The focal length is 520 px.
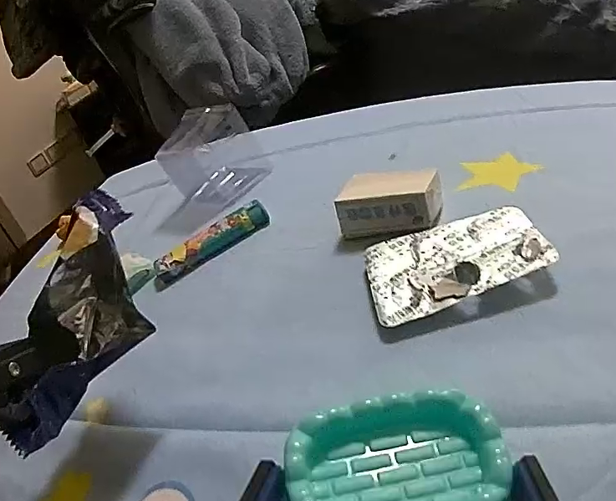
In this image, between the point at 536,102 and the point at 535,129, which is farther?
the point at 536,102

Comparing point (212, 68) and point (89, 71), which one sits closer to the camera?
point (212, 68)

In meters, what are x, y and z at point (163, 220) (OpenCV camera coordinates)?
(-0.117, -0.027, 0.406)

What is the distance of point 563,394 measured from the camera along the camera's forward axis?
15.5cm

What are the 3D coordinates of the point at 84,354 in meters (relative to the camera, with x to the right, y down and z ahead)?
(-0.092, 0.038, 0.192)

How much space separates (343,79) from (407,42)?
0.195m

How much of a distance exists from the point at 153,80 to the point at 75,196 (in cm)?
158.3

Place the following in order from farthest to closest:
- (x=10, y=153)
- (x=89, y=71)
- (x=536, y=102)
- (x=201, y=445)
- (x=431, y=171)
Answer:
1. (x=10, y=153)
2. (x=89, y=71)
3. (x=536, y=102)
4. (x=431, y=171)
5. (x=201, y=445)

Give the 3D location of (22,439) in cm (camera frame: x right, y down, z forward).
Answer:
(-11.2, 6.5, 16.5)

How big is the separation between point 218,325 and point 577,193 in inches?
7.84

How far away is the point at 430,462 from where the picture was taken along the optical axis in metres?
0.109

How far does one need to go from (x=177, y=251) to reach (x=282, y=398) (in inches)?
6.01

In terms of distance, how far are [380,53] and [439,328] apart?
2.401ft

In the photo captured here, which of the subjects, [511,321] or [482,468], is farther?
[511,321]

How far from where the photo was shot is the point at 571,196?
0.794ft

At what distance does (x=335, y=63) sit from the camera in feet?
3.024

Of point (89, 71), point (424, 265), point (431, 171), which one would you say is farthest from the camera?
point (89, 71)

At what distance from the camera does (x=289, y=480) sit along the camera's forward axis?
0.352 ft

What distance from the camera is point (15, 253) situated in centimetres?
165.8

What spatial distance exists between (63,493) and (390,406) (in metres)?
0.182

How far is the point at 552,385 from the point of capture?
160 mm

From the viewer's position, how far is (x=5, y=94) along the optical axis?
6.112 feet

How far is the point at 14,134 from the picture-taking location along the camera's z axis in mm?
1940
